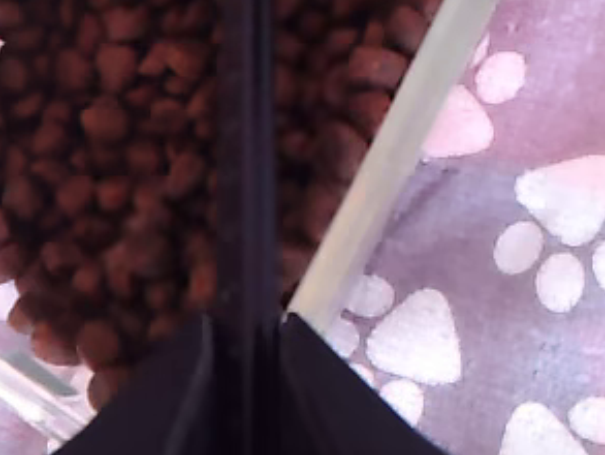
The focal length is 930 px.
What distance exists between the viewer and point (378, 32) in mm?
161

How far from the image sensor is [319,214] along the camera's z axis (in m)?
0.154

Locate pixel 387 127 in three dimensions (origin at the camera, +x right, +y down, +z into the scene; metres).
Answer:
(0.013, -0.015, 0.142)

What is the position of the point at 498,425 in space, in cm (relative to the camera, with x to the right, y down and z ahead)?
(3.9, 3.9, 19.4)

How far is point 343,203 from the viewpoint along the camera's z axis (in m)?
0.144

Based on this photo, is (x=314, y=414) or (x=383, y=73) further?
(x=383, y=73)

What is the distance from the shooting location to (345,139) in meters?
0.155

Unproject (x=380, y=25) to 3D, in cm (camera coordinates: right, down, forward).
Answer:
(1.4, -3.5, 16.2)

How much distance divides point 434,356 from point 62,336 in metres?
0.077

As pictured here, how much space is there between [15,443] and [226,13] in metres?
0.123

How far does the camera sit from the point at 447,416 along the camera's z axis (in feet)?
0.647

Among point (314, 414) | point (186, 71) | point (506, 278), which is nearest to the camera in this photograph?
point (314, 414)

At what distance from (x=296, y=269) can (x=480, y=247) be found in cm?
5.9

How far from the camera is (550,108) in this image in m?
0.196

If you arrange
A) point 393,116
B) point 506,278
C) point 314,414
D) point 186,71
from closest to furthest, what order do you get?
1. point 314,414
2. point 393,116
3. point 186,71
4. point 506,278

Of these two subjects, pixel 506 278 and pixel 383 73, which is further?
pixel 506 278

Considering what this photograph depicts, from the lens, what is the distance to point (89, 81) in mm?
193

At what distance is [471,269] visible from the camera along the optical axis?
19.8cm

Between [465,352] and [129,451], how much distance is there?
11.5cm

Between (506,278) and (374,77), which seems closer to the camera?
(374,77)

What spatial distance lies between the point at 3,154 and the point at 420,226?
0.090 metres

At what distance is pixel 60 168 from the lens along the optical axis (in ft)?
0.620

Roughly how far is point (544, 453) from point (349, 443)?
107 mm
